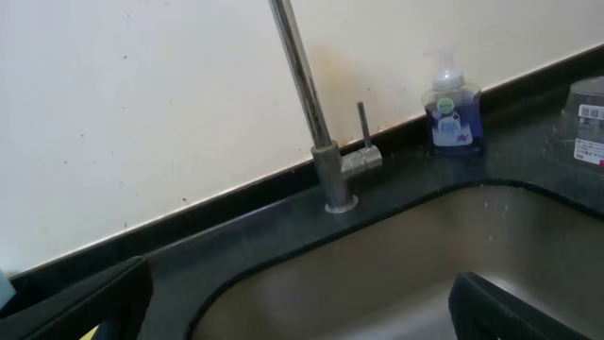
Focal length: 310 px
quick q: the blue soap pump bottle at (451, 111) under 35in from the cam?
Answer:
yes
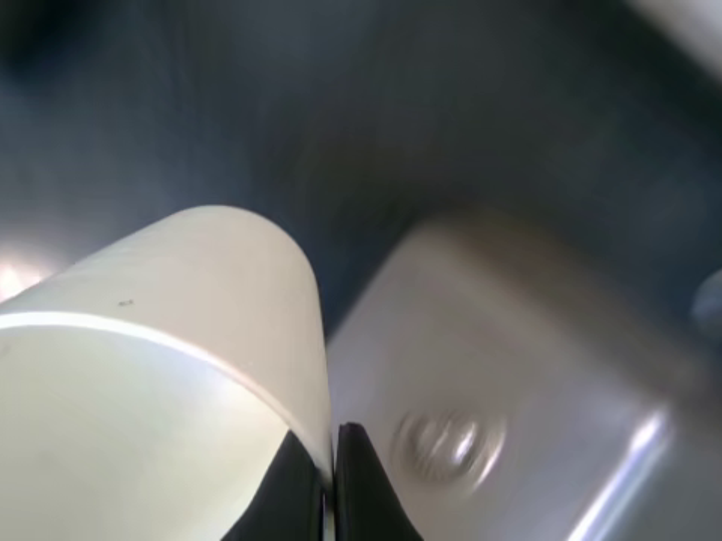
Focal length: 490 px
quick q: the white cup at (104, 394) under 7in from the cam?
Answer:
yes
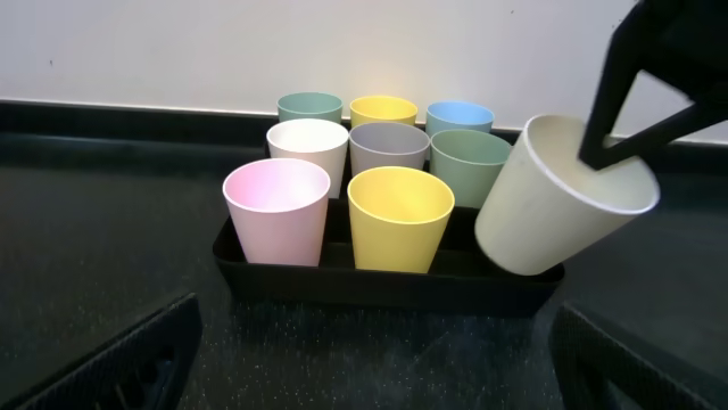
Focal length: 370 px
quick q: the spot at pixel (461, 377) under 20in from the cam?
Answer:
yes
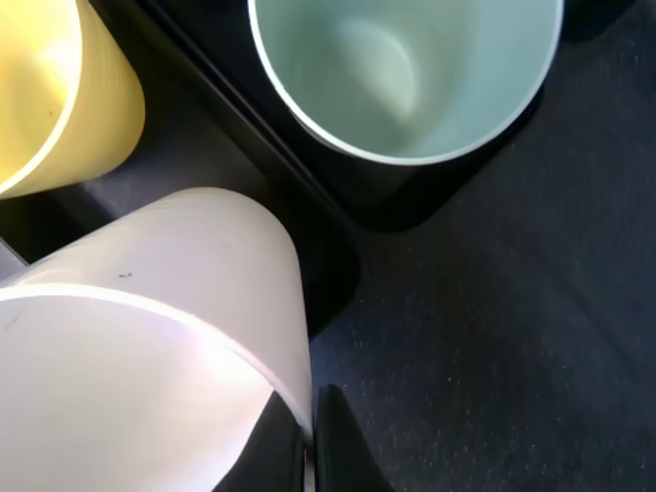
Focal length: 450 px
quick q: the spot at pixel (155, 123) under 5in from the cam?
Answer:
no
